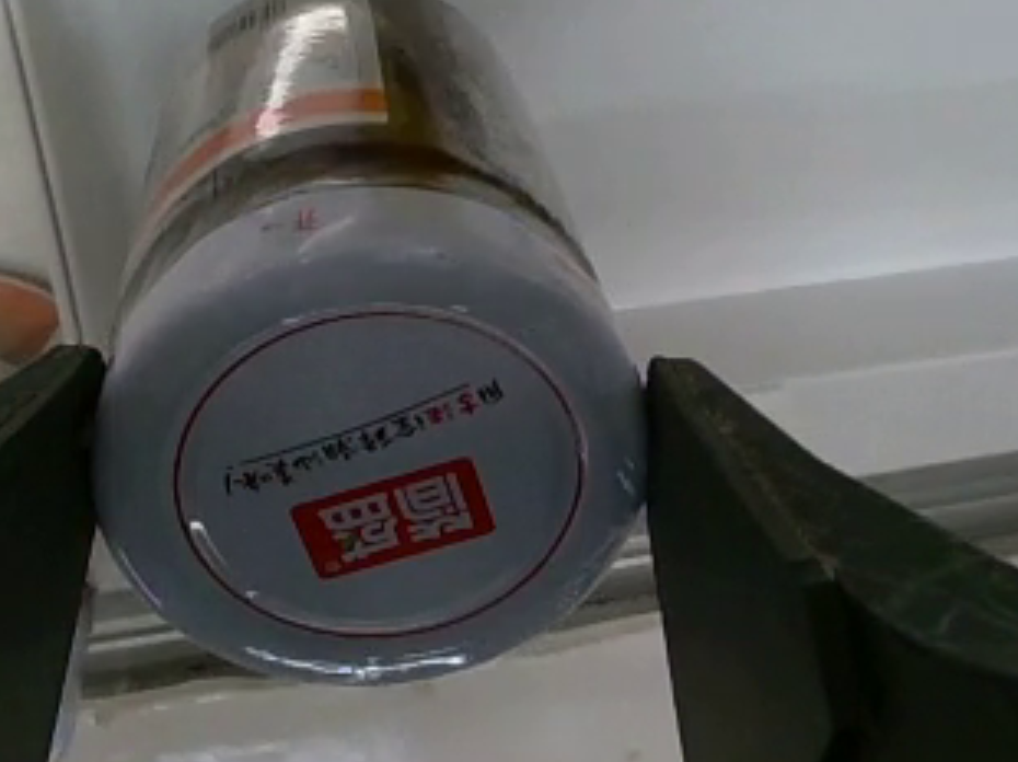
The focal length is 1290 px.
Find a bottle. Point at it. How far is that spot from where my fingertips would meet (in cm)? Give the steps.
Where the fingertips would meet: pixel (372, 384), depth ≈ 14.9 cm
Bottle: pixel (366, 438), depth ≈ 13.5 cm
Ahead = object depth − fingertip depth = 13.5 − 14.9 = -1.4 cm
Right of the fingertips ≈ 0.0 cm
Down from the fingertips ≈ 0.4 cm
Total distance = √(ahead² + right² + down²) = √((-1.4)² + 0.0² + 0.4²) = 1.5 cm
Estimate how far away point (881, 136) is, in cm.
27.5
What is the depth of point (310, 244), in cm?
12.9
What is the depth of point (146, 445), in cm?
13.4
